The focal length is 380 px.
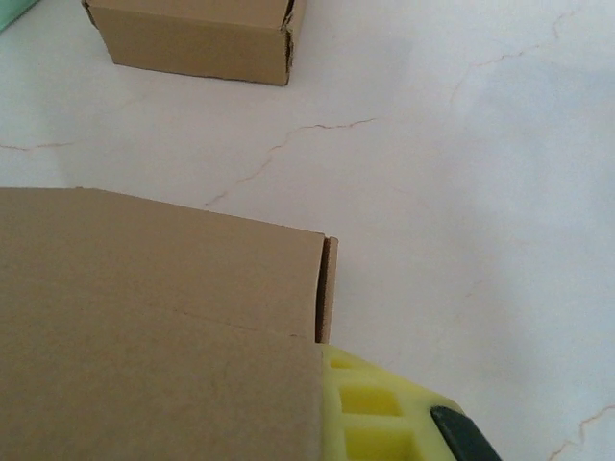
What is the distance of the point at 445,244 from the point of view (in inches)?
10.16

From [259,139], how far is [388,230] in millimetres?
119

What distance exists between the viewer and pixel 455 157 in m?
0.290

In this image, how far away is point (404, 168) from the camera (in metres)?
0.283

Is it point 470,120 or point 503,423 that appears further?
point 470,120

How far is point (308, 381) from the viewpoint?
72mm

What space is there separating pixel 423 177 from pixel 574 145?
5.21 inches

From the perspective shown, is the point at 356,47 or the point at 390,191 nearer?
the point at 390,191

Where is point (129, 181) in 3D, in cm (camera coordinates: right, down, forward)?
(-12.6, -3.5, 26.9)

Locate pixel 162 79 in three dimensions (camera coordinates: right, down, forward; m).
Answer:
(-0.119, -0.126, 0.312)

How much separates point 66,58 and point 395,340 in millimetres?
346

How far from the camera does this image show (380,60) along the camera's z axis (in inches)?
13.05

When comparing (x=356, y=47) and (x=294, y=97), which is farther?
(x=356, y=47)

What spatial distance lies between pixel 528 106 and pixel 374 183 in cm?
16.0

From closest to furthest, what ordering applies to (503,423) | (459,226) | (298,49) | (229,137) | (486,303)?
(503,423) → (486,303) → (459,226) → (229,137) → (298,49)

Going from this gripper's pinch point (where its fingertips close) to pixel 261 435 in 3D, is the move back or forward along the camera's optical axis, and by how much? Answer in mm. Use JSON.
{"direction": "back", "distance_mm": 36}

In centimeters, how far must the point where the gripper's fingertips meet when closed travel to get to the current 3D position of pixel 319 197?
18.5

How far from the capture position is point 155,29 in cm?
28.0

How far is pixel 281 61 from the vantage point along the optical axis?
0.953ft

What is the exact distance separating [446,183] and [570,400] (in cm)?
15.6

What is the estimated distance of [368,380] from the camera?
7.3 cm

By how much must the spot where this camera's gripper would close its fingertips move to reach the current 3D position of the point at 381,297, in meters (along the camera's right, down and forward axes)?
(0.047, 0.009, 0.147)

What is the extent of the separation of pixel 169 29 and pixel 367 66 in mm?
163

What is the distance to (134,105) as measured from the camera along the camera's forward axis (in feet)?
0.981

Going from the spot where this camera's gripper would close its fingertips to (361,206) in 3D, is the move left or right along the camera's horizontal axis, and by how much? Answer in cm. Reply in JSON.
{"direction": "right", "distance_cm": 3.8}

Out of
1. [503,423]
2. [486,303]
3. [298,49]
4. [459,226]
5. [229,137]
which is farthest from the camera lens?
[298,49]

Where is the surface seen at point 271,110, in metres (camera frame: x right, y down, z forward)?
(-0.027, -0.096, 0.302)
